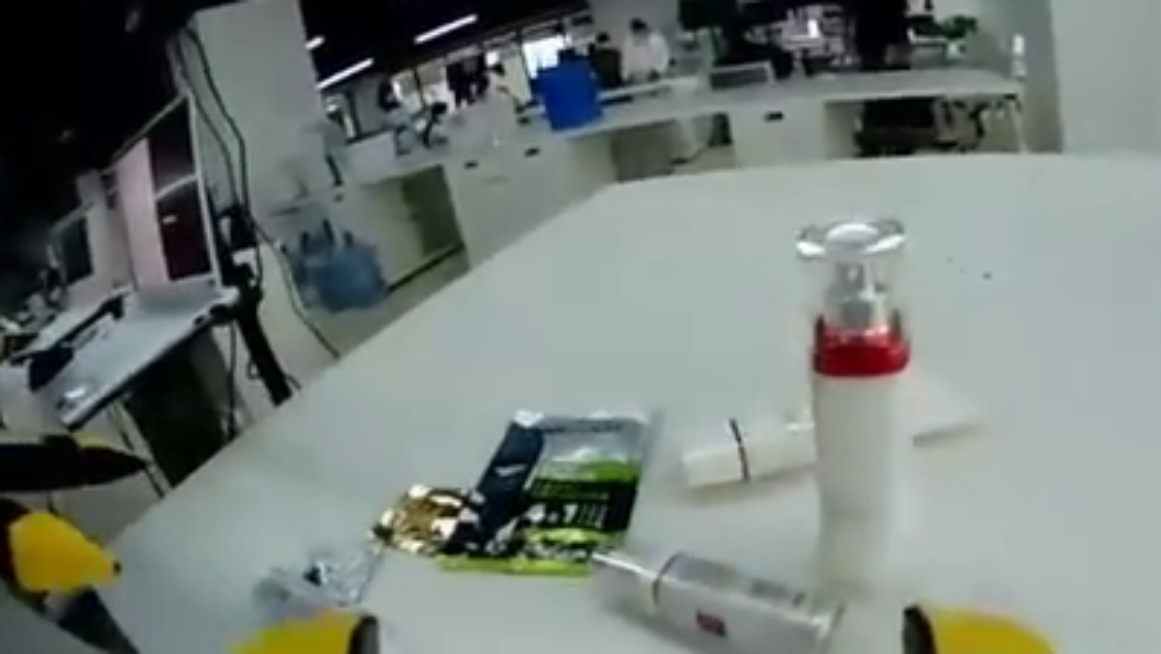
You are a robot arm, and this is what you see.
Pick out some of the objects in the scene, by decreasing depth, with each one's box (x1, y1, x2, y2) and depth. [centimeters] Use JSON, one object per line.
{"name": "blue water jug", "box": [298, 222, 388, 312], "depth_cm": 336.0}
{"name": "blue box", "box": [537, 58, 604, 131], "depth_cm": 284.8}
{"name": "computer monitor", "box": [108, 99, 216, 289], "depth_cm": 58.5}
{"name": "green black snack packet", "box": [440, 412, 651, 575], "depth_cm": 37.8}
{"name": "gold foil wrapper", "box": [373, 485, 467, 555], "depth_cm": 37.8}
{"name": "clear plastic wrapper", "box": [254, 540, 382, 625], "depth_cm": 33.5}
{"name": "white red pump bottle", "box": [796, 219, 910, 596], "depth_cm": 20.8}

